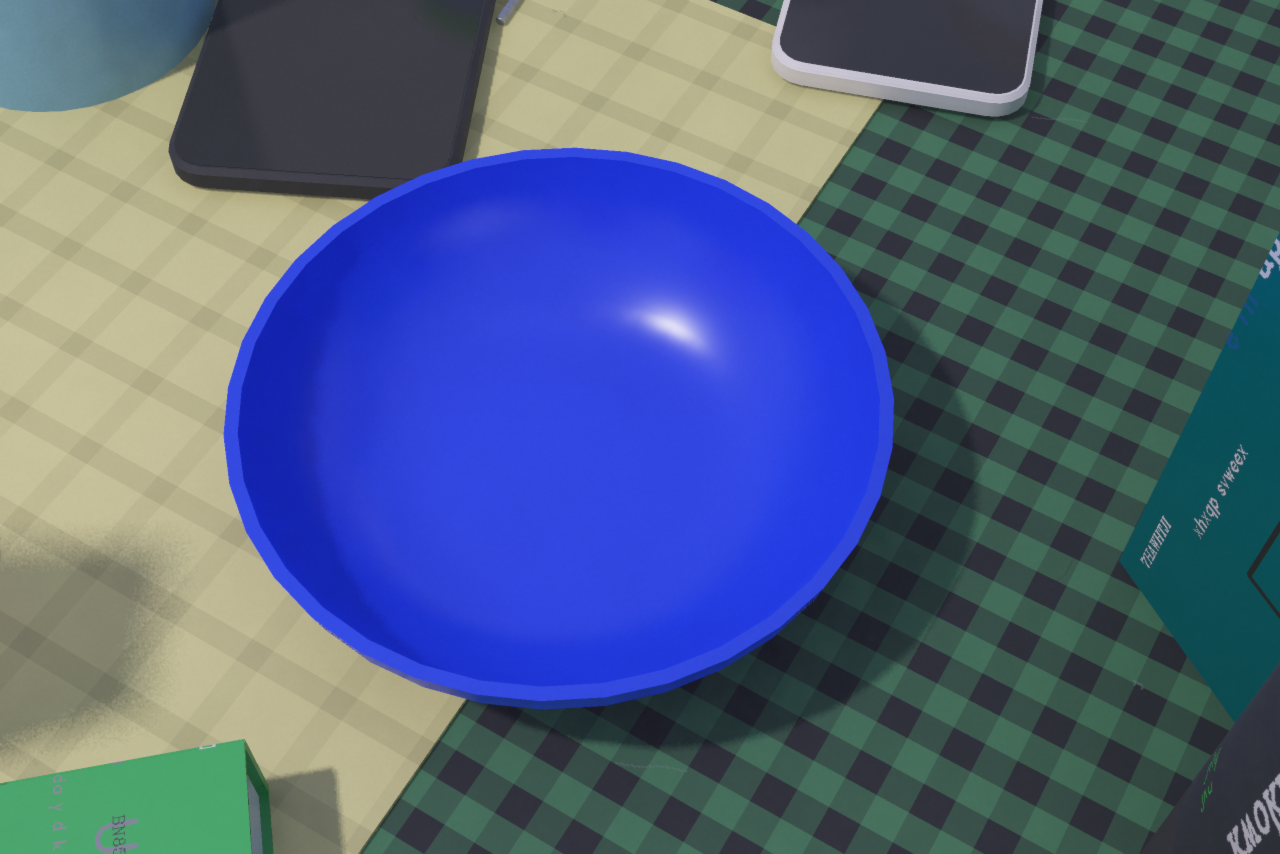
- depth of the surface at (606, 101): 45.4 cm
- distance from camera to the bowl at (559, 427): 38.9 cm
- measured distance the surface at (821, 463) to the bowl at (559, 427): 6.4 cm
- sensor-to-surface at (821, 463) distance: 36.8 cm
